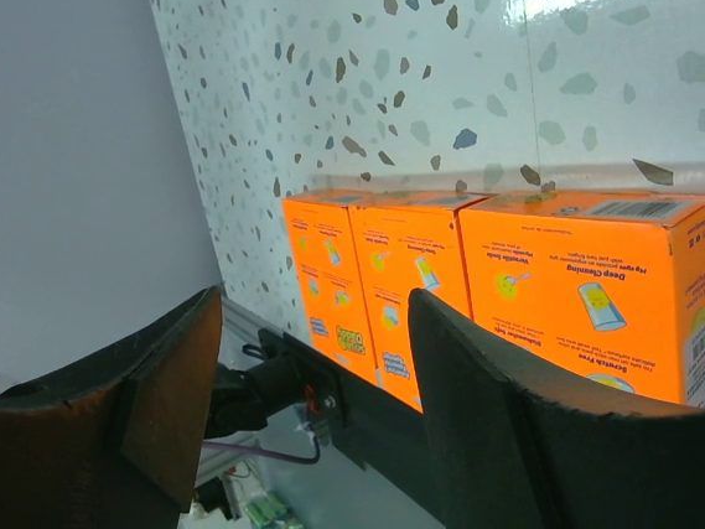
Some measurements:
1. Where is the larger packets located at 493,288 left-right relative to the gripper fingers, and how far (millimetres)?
Right by 92 millimetres
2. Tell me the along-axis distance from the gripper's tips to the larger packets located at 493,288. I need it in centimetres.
6.0 centimetres
